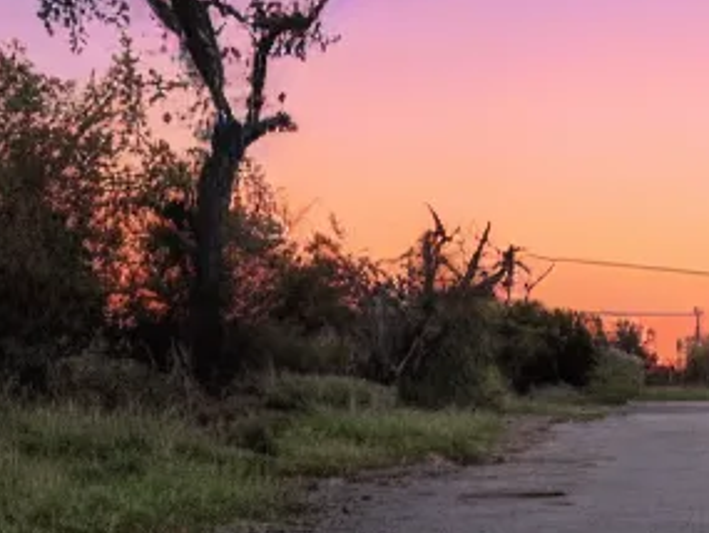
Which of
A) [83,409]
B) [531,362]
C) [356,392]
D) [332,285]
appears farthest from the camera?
[531,362]

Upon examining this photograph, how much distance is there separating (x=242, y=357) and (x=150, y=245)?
3.37m

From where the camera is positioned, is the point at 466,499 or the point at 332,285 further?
the point at 332,285

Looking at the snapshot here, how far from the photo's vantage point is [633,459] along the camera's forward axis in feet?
57.9

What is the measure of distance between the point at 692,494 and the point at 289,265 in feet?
45.1

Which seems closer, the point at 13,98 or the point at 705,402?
the point at 13,98

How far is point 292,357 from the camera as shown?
24845 millimetres

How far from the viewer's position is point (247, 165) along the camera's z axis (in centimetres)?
2316

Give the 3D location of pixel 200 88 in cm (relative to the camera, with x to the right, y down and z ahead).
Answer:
(-206, -241, 1915)

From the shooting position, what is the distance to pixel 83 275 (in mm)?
17079

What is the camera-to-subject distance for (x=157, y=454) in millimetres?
12653

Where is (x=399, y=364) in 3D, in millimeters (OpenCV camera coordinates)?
(897, 1938, 27011)

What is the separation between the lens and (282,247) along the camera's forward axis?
2465 cm

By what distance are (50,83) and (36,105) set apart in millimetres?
571

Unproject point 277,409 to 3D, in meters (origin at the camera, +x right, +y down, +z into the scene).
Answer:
(-1.02, 1.94, 18.73)

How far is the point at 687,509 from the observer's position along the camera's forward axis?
37.2 feet

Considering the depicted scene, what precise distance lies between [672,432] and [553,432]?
2.23 metres

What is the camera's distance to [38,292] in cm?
1678

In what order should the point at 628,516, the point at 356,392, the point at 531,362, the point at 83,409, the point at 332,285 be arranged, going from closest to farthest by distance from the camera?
the point at 628,516
the point at 83,409
the point at 356,392
the point at 332,285
the point at 531,362

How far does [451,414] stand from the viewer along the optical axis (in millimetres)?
23132

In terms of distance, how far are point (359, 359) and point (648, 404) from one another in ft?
64.4

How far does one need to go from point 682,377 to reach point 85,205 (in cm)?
5316

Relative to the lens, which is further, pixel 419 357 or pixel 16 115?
pixel 419 357
